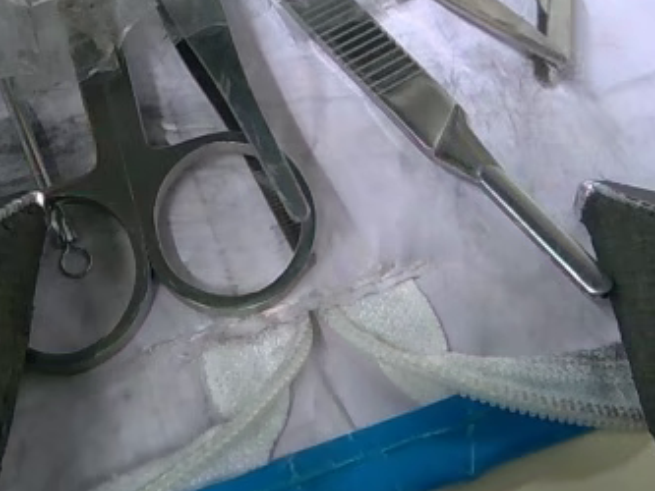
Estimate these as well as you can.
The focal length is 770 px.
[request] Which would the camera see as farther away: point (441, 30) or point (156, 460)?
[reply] point (441, 30)
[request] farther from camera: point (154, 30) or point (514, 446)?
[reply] point (154, 30)
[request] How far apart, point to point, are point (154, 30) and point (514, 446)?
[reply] about 7.8 centimeters
